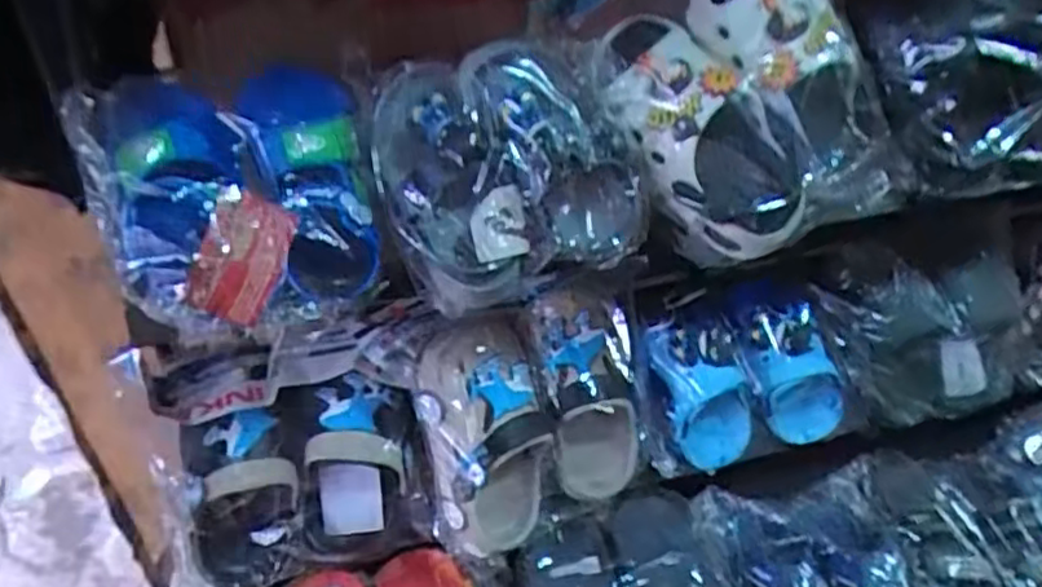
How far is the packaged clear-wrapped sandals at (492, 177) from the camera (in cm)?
47.2
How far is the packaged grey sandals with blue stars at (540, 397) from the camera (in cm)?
61.1
